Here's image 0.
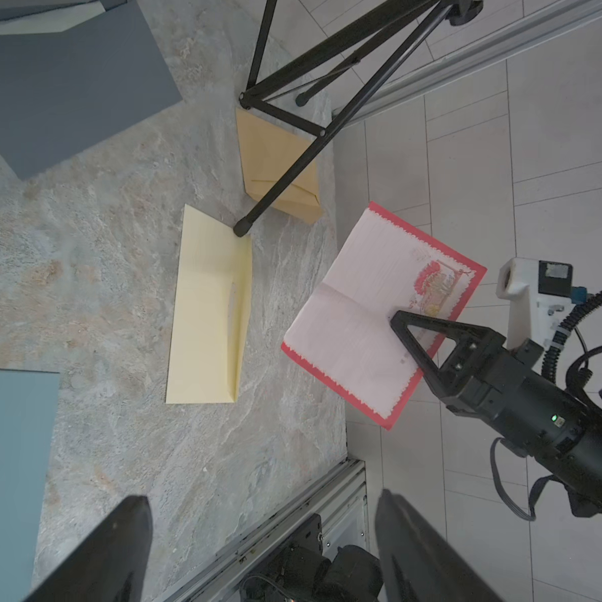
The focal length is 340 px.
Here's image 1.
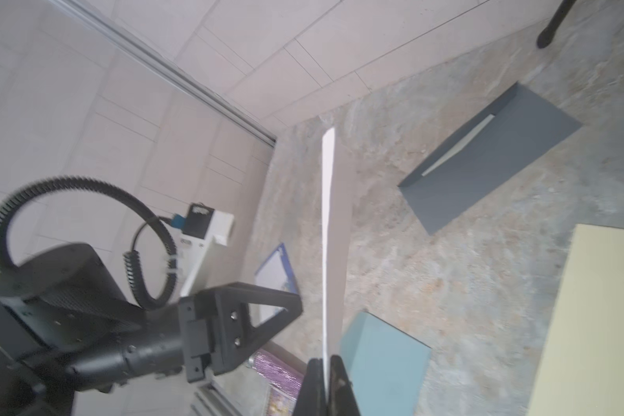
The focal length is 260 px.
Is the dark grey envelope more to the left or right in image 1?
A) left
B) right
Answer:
B
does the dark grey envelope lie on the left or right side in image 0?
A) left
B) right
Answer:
A
